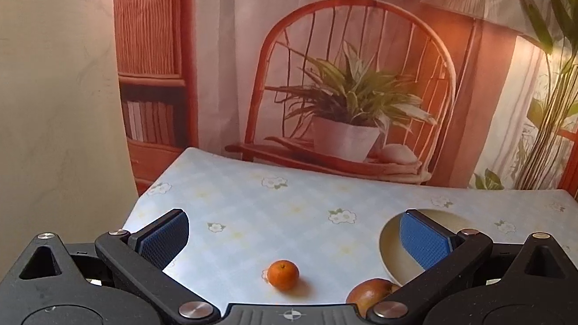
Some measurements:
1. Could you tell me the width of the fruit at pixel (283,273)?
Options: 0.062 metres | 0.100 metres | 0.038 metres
0.038 metres
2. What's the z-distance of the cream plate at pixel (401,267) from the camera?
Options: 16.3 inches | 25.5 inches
16.3 inches
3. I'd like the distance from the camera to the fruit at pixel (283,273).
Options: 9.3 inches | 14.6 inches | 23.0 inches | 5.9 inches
14.6 inches
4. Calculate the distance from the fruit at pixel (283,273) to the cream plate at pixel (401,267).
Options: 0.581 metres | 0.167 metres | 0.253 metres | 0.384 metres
0.167 metres
